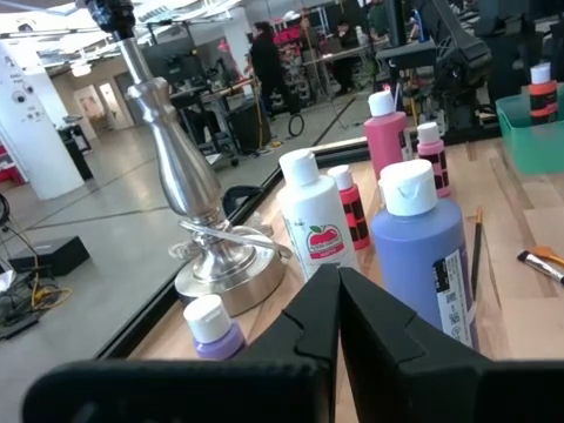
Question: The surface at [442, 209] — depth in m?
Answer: 0.21

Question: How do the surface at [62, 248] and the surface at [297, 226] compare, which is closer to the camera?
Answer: surface at [297, 226]

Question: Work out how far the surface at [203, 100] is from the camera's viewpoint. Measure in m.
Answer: 3.81

